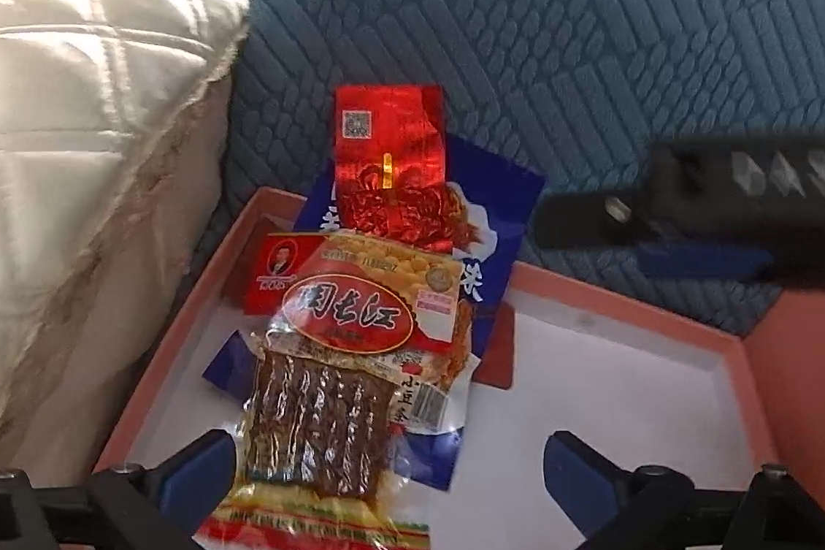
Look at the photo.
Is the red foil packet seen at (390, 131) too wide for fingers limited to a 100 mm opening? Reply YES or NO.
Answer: NO
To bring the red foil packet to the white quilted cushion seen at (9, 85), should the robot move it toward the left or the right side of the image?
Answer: Left
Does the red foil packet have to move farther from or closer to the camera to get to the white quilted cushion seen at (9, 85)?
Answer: Closer
